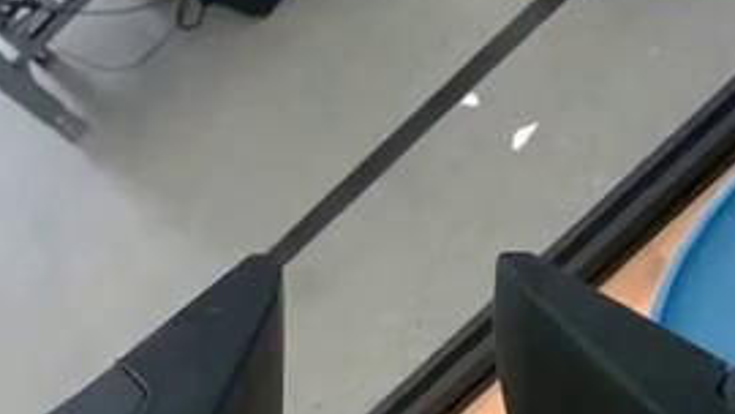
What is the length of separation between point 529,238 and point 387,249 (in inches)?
11.49

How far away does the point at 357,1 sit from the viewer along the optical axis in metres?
2.196

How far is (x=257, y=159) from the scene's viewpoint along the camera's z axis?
208.2 centimetres

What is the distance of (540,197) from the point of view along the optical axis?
1554mm

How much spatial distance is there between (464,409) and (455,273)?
1.168 metres

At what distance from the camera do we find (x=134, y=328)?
1999 millimetres

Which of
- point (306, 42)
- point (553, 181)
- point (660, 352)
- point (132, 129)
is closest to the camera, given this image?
point (660, 352)

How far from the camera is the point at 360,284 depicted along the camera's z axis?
5.506 feet

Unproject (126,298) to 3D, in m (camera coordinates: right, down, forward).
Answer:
(-0.574, 0.216, 2.077)

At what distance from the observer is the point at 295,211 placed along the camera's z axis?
6.235 feet

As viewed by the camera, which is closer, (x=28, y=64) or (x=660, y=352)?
(x=660, y=352)

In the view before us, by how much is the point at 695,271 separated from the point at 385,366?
120.9cm

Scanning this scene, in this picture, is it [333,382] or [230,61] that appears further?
[230,61]

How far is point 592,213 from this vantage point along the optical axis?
40.2 cm

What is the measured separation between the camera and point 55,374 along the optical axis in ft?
6.812

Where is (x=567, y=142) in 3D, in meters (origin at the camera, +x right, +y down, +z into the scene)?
(0.350, -0.115, 1.582)

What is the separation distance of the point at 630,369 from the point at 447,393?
0.326 m

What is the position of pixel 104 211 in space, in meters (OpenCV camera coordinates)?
(-0.707, 0.011, 2.333)

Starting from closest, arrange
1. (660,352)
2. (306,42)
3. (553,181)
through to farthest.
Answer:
(660,352) → (553,181) → (306,42)

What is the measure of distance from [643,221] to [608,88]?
126.4 cm

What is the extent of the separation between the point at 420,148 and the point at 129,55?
4.336 feet

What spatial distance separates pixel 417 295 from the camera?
62.51 inches

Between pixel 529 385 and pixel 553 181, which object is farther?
pixel 553 181
